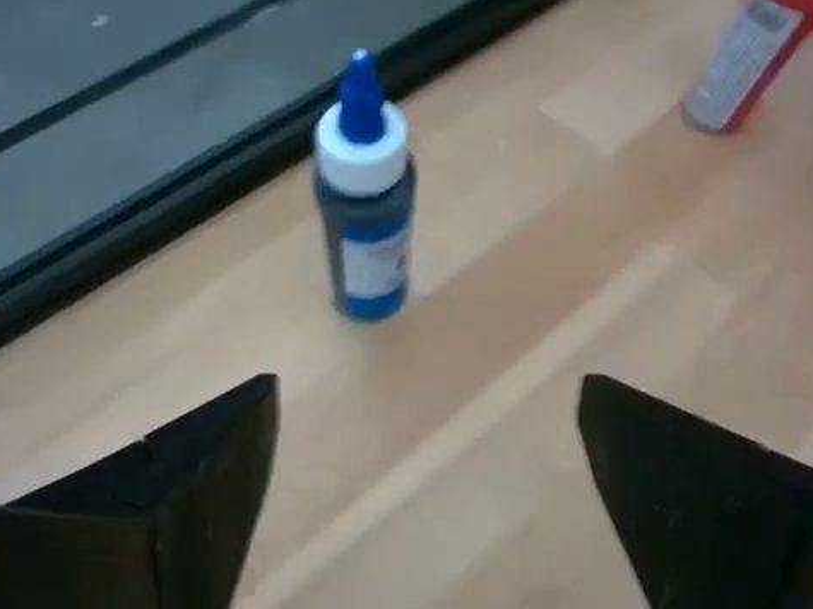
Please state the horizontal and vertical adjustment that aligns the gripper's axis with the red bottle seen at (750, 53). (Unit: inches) Right by 6.3 inches and up by 3.1 inches.
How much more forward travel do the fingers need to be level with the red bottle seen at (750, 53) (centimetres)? 17.5 centimetres.
